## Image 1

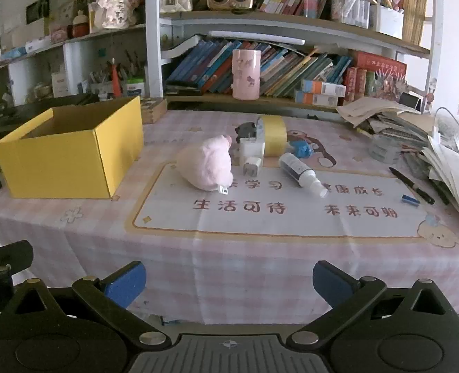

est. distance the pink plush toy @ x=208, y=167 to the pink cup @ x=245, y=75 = 48.5 centimeters
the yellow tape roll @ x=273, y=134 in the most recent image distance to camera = 46.8 centimeters
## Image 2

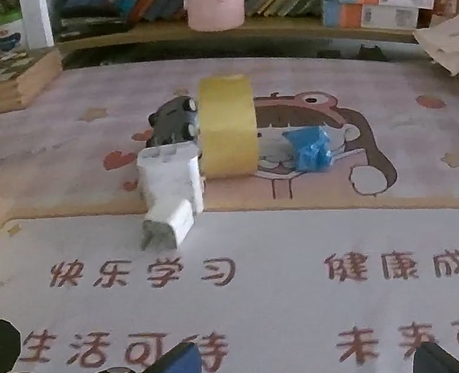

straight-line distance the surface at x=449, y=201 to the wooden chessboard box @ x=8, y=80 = 54.6 centimeters
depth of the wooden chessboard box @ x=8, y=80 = 53.8 centimeters
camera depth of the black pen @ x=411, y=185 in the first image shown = 43.3 centimeters
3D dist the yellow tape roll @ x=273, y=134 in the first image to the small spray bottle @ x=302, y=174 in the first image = 10.4 centimeters
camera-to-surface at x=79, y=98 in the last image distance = 56.0 centimeters
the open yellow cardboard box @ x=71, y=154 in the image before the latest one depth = 33.1 centimeters
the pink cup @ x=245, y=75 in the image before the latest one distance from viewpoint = 72.9 centimeters
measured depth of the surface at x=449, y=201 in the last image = 32.8 centimeters
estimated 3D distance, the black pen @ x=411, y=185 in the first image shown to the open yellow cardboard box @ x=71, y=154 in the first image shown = 61.5 centimeters
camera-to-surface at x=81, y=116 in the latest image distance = 51.1 centimeters
